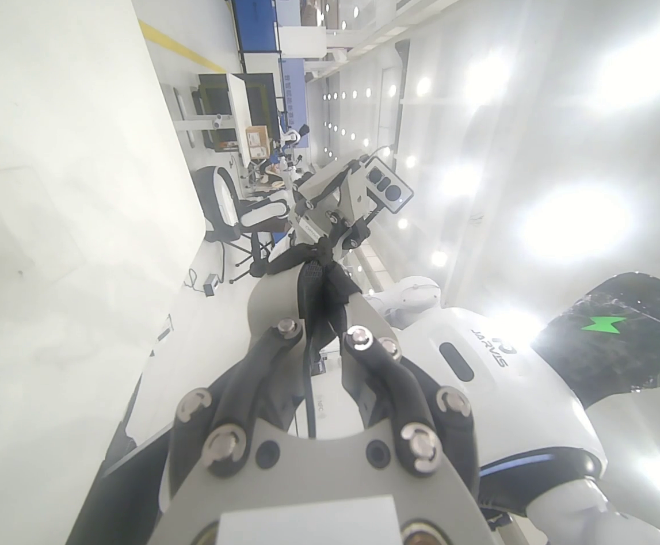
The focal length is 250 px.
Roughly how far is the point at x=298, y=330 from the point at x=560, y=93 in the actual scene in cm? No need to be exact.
Around 420 cm
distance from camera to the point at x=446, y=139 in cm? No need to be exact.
Around 434 cm
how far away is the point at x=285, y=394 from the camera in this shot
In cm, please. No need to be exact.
Around 9 cm
